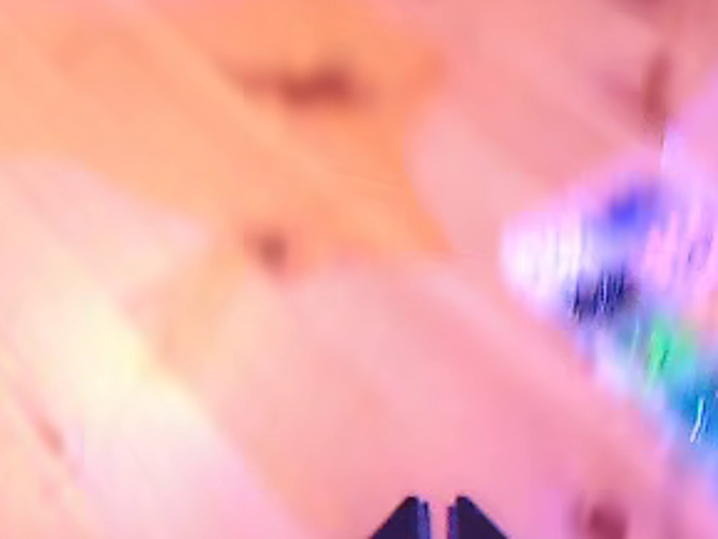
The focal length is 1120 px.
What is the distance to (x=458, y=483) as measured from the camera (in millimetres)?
324

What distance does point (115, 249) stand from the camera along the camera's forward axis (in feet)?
1.370

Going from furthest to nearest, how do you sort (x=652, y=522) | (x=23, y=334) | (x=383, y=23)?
(x=383, y=23)
(x=23, y=334)
(x=652, y=522)

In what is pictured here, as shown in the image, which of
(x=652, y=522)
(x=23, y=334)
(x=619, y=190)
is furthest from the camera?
(x=23, y=334)

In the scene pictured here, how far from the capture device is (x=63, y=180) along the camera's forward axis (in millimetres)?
449

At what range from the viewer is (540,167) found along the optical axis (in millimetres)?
398

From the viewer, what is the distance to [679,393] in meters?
0.312

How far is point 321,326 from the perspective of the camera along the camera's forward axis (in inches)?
14.67

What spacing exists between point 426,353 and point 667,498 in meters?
0.089

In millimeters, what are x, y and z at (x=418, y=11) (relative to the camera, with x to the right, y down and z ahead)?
(25, -108, 470)

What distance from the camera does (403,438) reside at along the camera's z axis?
1.108 ft

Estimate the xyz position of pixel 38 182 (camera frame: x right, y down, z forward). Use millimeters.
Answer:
(-125, -34, 451)

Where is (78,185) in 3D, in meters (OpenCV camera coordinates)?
(-0.109, -0.033, 0.445)

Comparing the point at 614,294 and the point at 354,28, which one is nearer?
the point at 614,294

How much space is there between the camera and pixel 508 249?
1.232 ft

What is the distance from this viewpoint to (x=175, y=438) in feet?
1.170

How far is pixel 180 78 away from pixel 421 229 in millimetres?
143

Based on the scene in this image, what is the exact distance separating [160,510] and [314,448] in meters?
0.049

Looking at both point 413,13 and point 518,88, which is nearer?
point 518,88

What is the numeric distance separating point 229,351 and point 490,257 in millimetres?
93

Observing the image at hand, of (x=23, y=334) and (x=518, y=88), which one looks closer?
(x=23, y=334)

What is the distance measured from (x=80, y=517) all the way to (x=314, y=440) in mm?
74

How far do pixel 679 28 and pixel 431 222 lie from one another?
0.425 feet
